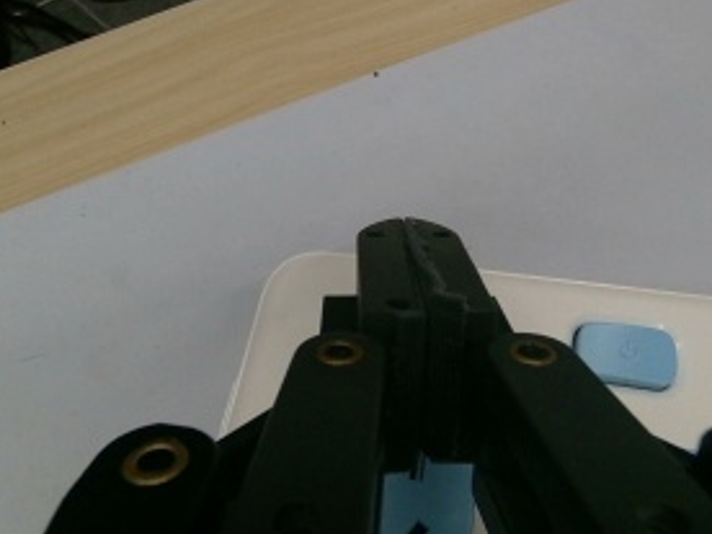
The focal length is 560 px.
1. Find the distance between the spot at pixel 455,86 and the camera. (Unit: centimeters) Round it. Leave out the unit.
18
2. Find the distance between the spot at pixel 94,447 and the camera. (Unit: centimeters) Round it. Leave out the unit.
14
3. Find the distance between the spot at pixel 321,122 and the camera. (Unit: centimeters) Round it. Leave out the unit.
18
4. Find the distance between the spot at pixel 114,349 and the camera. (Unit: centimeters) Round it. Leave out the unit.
15
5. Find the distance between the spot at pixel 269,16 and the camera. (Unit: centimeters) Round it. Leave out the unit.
24
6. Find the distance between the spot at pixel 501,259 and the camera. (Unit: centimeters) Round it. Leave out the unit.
15
